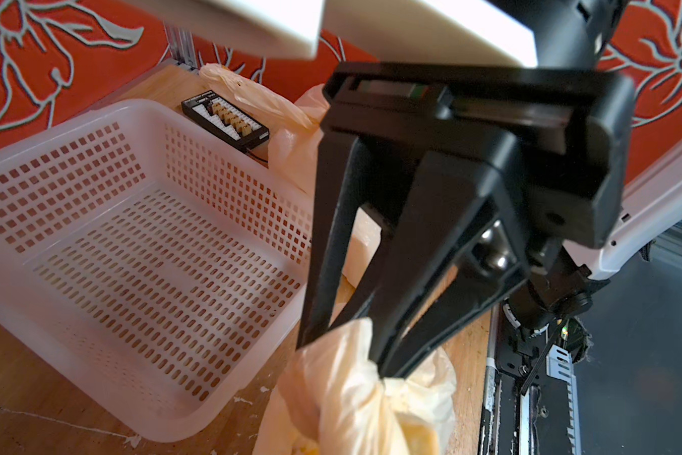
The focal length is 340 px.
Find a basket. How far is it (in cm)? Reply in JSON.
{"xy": [124, 239], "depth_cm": 43.6}
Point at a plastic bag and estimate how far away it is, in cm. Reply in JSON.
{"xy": [379, 424], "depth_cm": 8.0}
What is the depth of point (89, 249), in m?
0.419
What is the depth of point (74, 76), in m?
0.547
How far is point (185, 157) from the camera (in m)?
0.459
